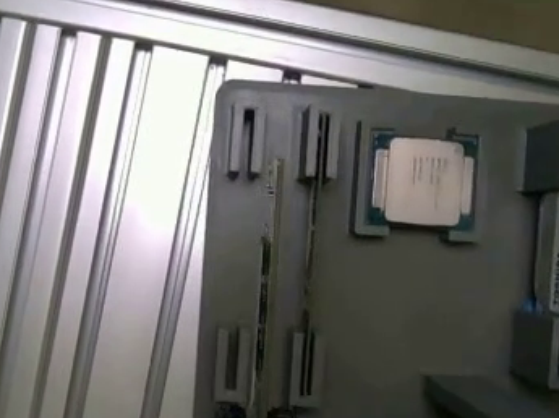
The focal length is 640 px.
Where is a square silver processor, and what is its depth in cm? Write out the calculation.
Pixel: (423, 179)
Edges: (372, 180), (473, 184)
Span in the image = sqrt((473 - 372)^2 + (184 - 180)^2) = 101 px
Actual span ≈ 5.0 cm
Distance from the camera = focal length * actual span / span in the image = 640 * 5.0 / 101 = 31.7 cm
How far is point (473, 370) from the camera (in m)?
0.321
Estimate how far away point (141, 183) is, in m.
0.330
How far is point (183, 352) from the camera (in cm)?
33.0
